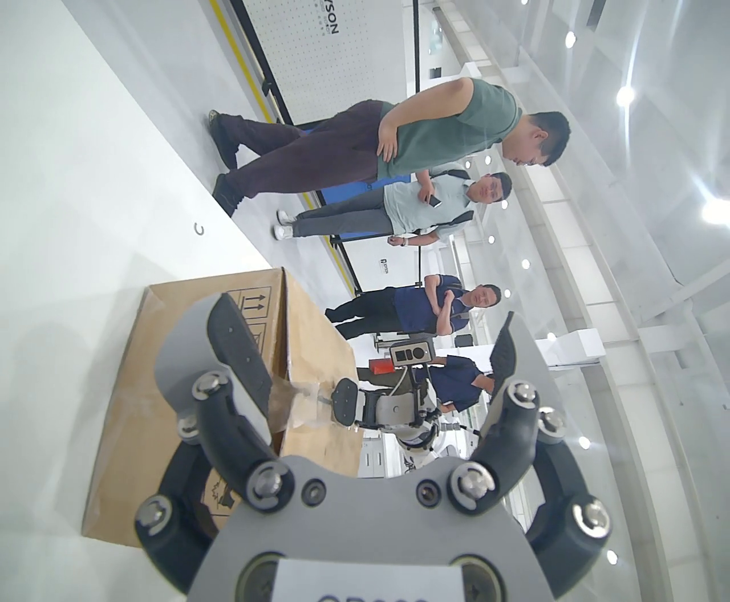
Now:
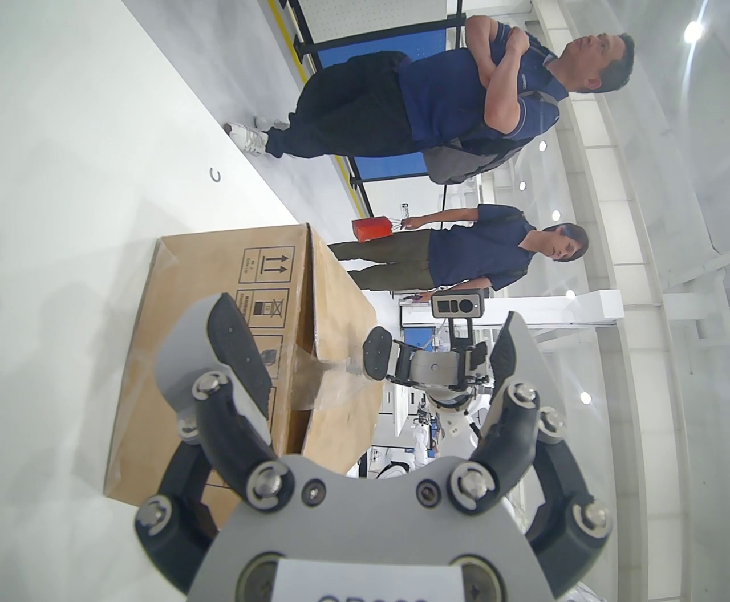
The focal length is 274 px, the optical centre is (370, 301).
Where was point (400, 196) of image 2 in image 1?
[378, 253]
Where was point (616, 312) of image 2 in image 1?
[597, 350]
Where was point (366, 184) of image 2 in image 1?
[345, 244]
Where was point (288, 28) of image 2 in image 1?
[270, 112]
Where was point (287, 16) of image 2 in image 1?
[270, 103]
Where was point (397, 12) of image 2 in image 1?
[366, 101]
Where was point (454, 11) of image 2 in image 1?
[414, 98]
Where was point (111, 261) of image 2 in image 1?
[104, 306]
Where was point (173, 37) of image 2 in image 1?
[168, 122]
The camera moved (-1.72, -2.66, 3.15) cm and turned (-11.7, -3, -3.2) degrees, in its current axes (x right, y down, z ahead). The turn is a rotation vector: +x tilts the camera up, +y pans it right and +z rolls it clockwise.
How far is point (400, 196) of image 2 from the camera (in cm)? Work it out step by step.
In image 1: (378, 253)
Lens distortion: small
Corrected for the turn = (378, 253) rotated by (11.7, 3, 3.2) degrees = (398, 193)
Shift in y = 193 − 196 = -3 px, too small to triangulate
Depth ≈ 349.2 cm
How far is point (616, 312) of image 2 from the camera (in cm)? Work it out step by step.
In image 1: (597, 350)
Lens distortion: too large to triangulate
Depth ≈ 331.0 cm
